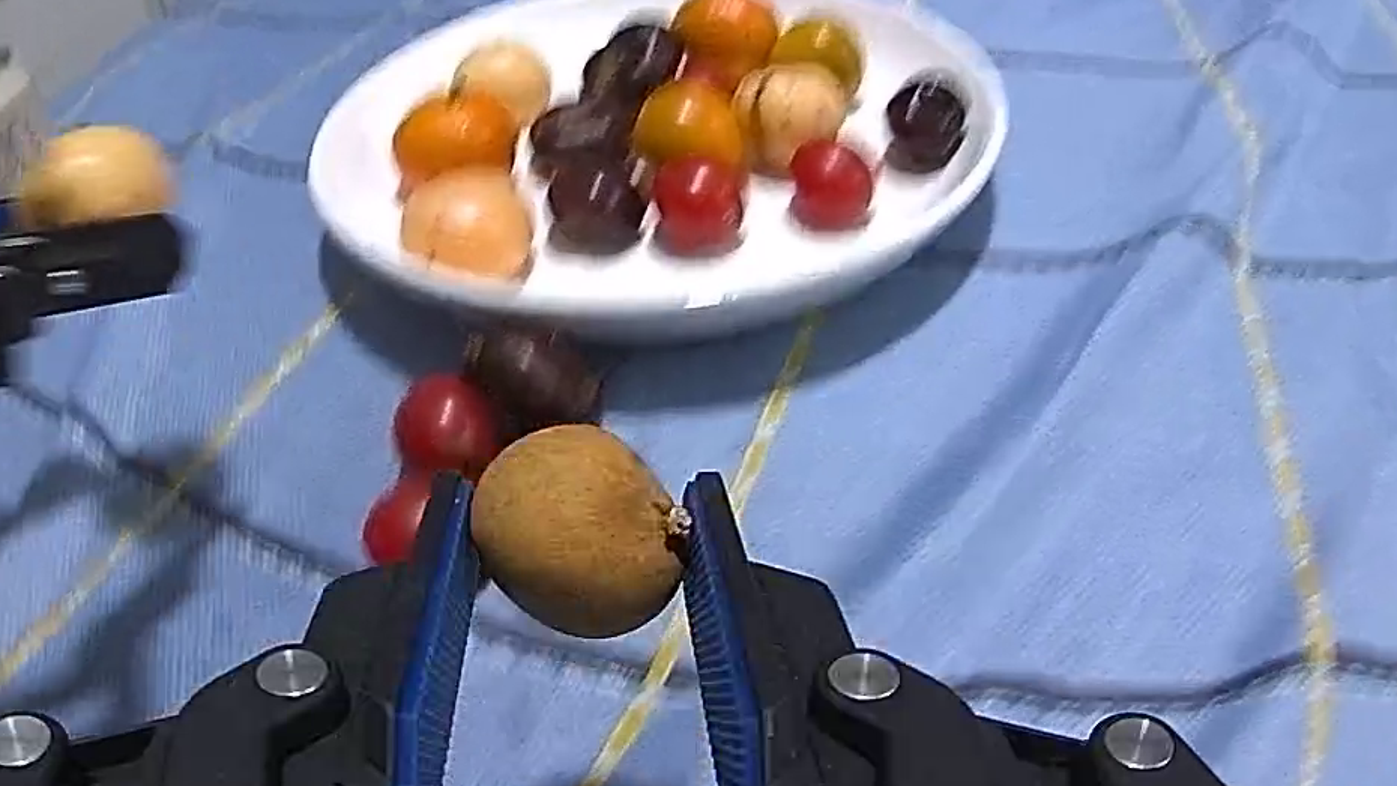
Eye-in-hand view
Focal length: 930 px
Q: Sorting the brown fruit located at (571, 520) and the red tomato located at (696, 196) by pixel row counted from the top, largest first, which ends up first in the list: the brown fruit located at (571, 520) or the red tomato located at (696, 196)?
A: The brown fruit
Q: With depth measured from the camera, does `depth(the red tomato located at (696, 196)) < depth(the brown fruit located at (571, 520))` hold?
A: No
